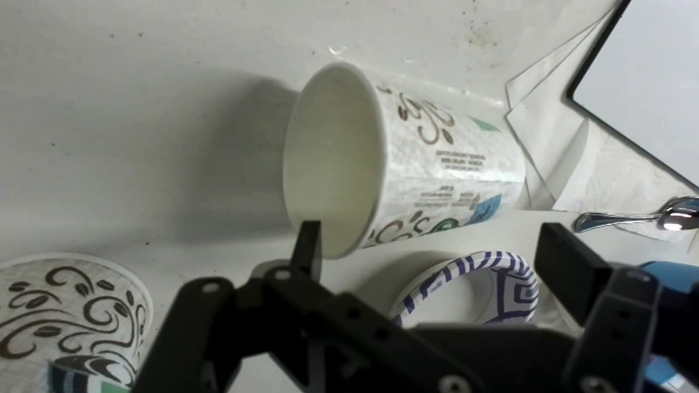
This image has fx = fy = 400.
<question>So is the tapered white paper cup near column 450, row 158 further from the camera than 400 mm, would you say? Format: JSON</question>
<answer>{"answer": false}</answer>
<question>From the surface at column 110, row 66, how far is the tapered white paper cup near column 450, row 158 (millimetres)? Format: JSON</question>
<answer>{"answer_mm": 151}</answer>
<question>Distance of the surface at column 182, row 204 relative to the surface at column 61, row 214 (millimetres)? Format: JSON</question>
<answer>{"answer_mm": 53}</answer>
